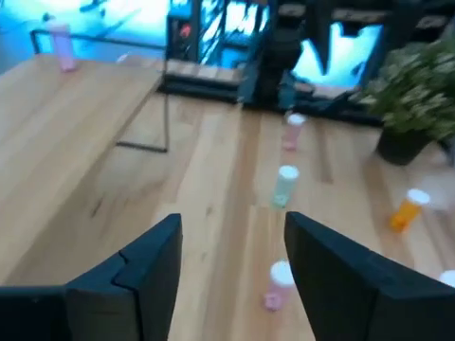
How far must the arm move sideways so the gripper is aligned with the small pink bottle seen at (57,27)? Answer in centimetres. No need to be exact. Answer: For the small pink bottle seen at (57,27): 20 cm left.
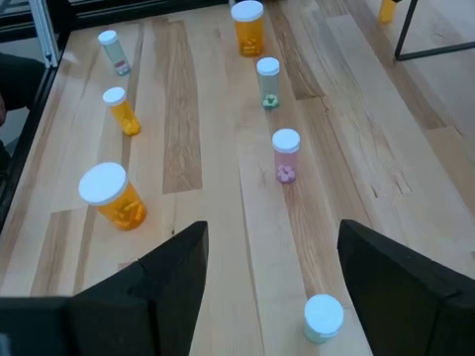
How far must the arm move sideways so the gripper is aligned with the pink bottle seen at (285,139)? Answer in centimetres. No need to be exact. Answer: For the pink bottle seen at (285,139): 3 cm right.
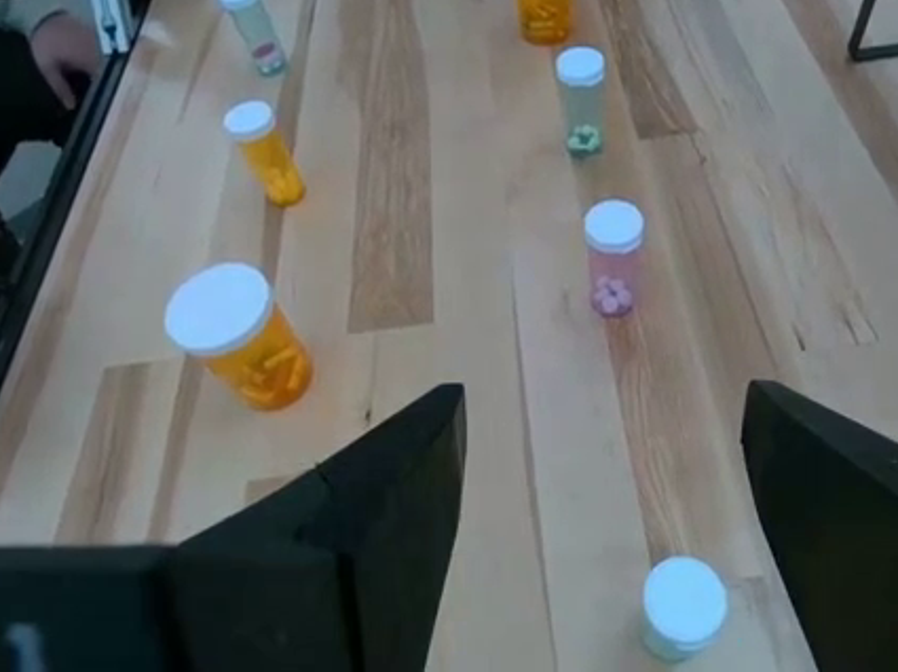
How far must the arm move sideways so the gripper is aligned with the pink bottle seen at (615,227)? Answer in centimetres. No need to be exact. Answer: For the pink bottle seen at (615,227): 2 cm right.
